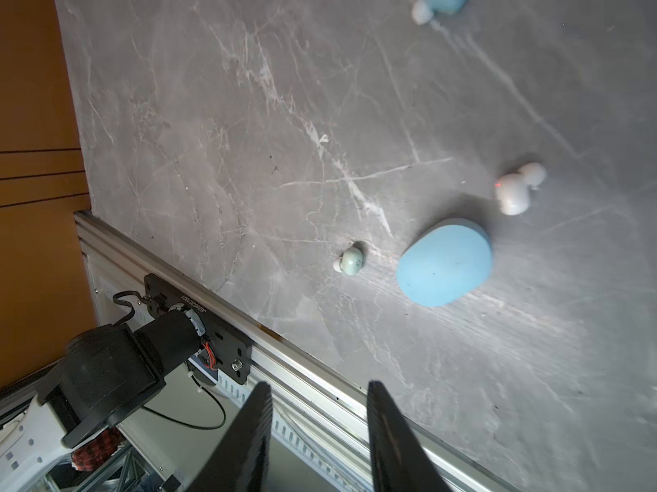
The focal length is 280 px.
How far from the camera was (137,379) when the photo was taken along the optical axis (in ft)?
0.886

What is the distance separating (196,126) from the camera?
0.267 metres

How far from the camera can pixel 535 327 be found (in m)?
0.180

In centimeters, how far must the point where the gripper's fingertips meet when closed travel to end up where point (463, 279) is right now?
11.4

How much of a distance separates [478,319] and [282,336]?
0.189 metres

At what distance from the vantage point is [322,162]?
0.214 meters

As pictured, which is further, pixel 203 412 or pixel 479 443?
pixel 203 412

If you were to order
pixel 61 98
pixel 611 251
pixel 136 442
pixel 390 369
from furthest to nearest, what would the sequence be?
pixel 136 442 → pixel 61 98 → pixel 390 369 → pixel 611 251

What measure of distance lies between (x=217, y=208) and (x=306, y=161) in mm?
122

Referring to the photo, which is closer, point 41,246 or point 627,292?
point 627,292

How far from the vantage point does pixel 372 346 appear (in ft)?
0.804

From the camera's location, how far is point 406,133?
18.0 centimetres

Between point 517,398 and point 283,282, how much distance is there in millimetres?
201

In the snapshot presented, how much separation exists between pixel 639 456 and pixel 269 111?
0.325 m

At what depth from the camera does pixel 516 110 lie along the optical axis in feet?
0.496

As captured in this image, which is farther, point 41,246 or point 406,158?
point 41,246

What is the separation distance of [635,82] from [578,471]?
22.3 centimetres

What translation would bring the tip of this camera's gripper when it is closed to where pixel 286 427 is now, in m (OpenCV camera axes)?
(-0.047, 0.159, 0.246)

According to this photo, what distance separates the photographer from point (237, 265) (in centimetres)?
29.9

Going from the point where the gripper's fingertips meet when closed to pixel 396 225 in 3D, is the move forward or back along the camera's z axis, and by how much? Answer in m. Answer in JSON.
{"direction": "forward", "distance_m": 0.107}

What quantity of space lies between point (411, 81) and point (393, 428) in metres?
0.173

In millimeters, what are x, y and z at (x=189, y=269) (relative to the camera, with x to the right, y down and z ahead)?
(-178, 28, 346)

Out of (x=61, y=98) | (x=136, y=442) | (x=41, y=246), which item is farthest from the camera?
(x=136, y=442)

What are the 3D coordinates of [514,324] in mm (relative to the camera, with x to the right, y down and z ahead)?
(121, 48, 185)

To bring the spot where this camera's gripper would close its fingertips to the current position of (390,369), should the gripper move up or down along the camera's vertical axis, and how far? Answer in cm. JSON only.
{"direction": "down", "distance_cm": 5.2}

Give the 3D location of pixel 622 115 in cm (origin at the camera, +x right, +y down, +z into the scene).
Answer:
(13.9, -5.8, 13.4)

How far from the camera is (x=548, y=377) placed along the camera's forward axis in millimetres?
185
